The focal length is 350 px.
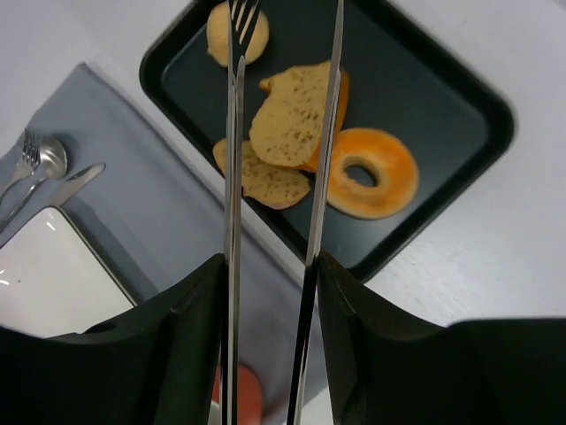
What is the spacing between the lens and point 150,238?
1.290 feet

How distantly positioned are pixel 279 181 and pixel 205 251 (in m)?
0.115

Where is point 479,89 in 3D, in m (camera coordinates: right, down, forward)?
(0.184, -0.118, 0.327)

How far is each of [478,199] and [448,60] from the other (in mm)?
137

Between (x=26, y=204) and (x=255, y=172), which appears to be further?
(x=26, y=204)

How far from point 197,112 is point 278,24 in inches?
5.16

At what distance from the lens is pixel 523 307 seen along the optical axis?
32.5 centimetres

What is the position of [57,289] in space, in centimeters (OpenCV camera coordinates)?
(-25.9, 8.5, 39.3)

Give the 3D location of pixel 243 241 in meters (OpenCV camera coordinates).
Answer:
(-0.044, 0.028, 0.372)

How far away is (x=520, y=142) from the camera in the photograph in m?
0.333

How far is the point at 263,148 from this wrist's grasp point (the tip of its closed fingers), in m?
0.204

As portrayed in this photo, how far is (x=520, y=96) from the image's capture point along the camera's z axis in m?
0.335

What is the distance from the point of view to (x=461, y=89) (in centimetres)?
34.0

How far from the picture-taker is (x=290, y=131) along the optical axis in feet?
1.076

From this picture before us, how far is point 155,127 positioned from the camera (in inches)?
15.87

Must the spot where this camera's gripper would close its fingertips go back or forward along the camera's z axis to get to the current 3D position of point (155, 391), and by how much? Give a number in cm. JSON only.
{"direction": "back", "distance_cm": 8.9}

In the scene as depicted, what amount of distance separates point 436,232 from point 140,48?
0.393 m

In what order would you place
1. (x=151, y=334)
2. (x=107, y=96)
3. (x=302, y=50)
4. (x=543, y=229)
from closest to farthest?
(x=151, y=334)
(x=543, y=229)
(x=302, y=50)
(x=107, y=96)

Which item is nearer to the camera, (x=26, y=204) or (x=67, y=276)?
(x=67, y=276)

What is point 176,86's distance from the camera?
15.74 inches

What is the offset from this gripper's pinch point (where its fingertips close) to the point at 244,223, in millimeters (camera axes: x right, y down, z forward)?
(-38, -10, 227)

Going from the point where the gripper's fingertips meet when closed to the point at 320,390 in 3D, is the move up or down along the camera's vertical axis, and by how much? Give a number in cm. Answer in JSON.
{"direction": "down", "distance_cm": 15.4}

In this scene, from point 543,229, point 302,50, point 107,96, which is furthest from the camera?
point 107,96

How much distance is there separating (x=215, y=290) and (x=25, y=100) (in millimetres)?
480

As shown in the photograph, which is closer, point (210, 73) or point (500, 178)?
point (500, 178)

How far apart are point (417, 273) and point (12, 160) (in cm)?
49.2

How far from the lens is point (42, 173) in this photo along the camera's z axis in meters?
0.417
